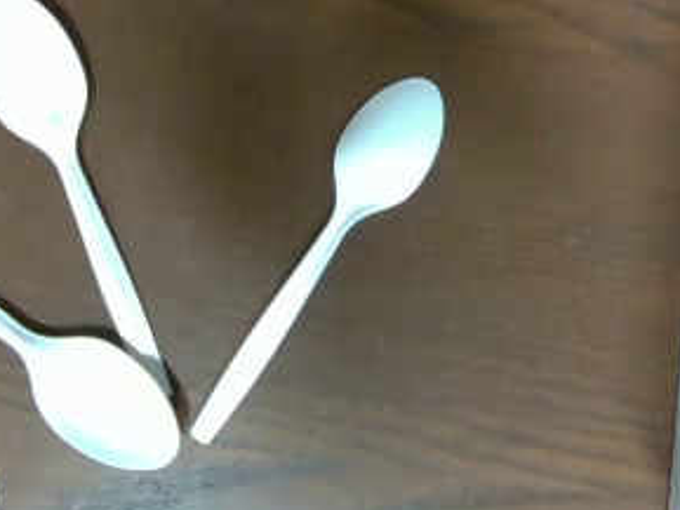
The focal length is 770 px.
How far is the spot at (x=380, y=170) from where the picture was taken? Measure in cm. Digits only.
30.7

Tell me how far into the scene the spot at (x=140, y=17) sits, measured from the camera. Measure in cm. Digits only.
30.4

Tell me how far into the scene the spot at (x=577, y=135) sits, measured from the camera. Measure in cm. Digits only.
32.0

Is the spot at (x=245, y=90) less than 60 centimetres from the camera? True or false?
true

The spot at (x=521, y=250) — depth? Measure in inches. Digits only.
12.4

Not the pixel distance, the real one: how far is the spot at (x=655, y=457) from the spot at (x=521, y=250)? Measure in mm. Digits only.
99

